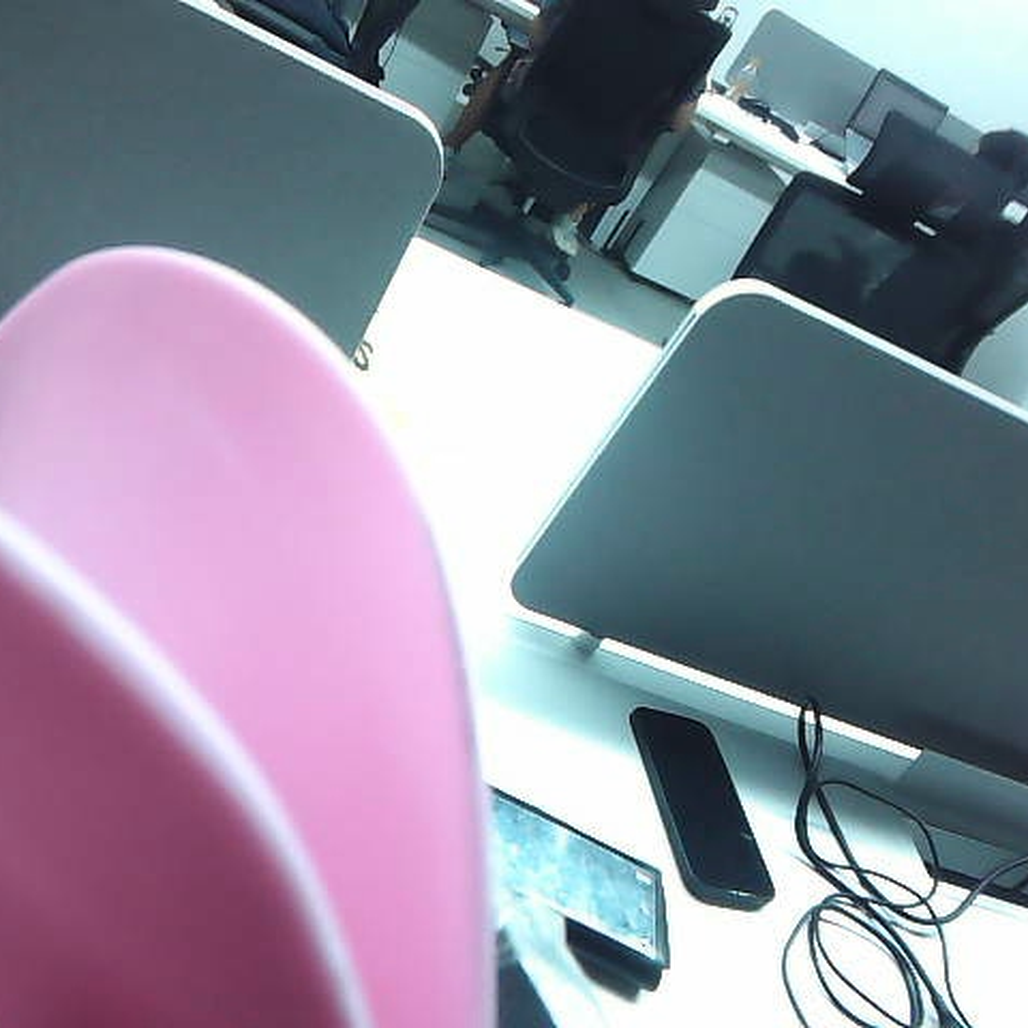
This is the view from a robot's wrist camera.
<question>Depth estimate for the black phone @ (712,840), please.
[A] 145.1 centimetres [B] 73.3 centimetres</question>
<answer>B</answer>
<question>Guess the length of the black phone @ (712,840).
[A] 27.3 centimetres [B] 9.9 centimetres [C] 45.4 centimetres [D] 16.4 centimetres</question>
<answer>D</answer>
